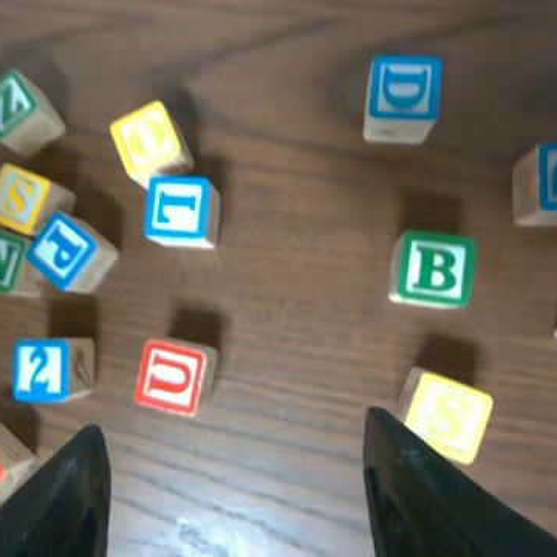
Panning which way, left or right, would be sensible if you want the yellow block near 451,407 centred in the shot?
right
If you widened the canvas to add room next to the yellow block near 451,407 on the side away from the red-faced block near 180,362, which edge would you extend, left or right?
right
